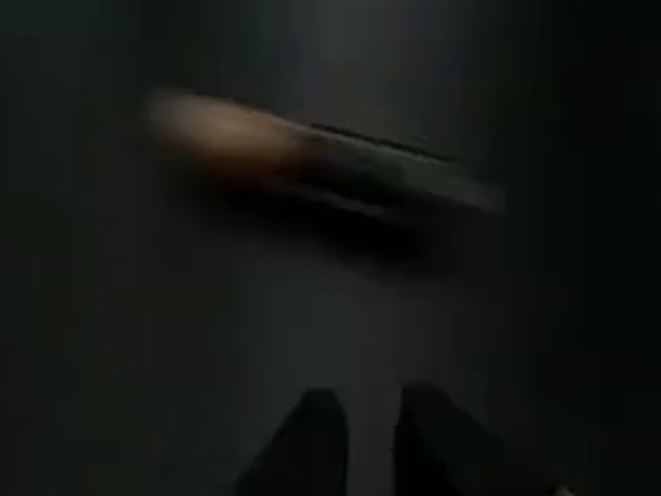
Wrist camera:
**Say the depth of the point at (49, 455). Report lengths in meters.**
0.114

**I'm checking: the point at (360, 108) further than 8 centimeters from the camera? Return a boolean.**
true

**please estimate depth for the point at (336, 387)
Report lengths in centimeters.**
12.3

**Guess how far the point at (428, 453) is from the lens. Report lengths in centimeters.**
8.3

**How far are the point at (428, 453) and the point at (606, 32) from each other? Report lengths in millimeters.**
137

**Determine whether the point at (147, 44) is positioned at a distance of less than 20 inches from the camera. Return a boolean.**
true

